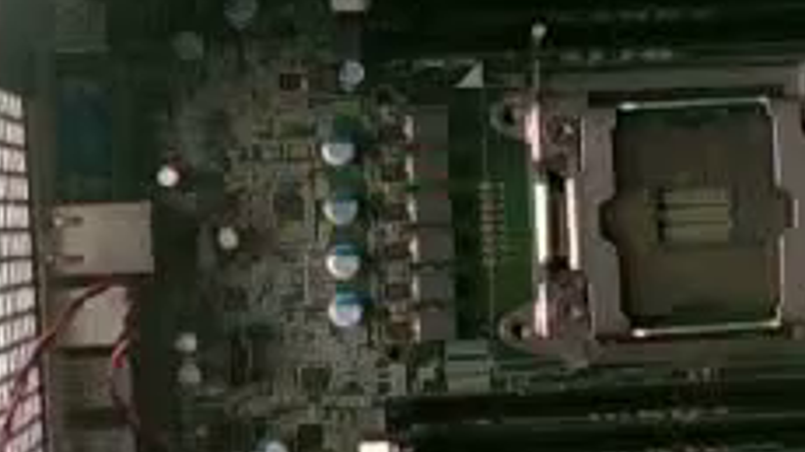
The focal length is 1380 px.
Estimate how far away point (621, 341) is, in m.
0.365
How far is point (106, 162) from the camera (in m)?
0.357
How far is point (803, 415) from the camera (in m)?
0.369
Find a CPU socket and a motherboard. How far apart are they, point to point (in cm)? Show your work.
CPU socket: at (691, 187), depth ≈ 36.6 cm
Motherboard: at (652, 362), depth ≈ 36.7 cm
Offset across the image ≈ 4.8 cm
Depth offset = 36.7 - 36.6 = 0.1 cm
Total distance = √(offset across the image² + depth offset²) = √(4.8² + 0.1²) = 4.8 cm
